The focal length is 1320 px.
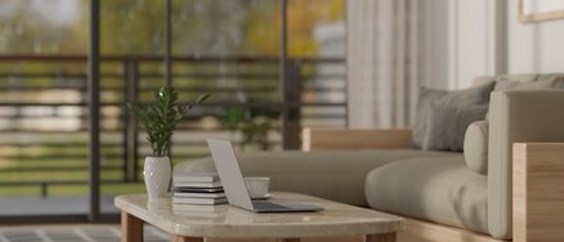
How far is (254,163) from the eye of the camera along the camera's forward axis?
5.90 m

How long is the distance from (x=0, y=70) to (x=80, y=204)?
1112 millimetres

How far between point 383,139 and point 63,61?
330cm

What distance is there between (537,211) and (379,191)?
1432mm

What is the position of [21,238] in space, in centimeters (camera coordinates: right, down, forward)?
(-136, 61, 687)

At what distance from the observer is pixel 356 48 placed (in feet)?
26.7

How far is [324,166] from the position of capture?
5932mm

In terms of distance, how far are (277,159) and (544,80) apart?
1216 mm

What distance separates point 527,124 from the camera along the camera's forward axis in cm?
439

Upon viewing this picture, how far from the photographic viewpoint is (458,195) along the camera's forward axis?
4806 mm

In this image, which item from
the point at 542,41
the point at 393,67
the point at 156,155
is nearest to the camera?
the point at 156,155

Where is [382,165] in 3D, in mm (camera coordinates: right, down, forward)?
(457, 201, 6038)

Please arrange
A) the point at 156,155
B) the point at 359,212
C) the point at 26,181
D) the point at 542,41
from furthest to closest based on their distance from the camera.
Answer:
the point at 26,181 > the point at 542,41 > the point at 156,155 > the point at 359,212

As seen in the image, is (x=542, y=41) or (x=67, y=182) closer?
(x=542, y=41)

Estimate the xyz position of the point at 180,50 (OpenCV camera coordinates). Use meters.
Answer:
(-0.71, -0.48, 9.13)

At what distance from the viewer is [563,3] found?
21.4 ft

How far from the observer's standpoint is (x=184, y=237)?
4103 mm

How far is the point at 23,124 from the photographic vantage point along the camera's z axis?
9544 millimetres

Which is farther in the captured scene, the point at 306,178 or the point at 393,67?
the point at 393,67

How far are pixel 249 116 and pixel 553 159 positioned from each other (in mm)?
4498

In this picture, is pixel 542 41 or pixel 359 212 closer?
pixel 359 212

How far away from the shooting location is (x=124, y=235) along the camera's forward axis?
16.9ft

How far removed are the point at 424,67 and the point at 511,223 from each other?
3.81m
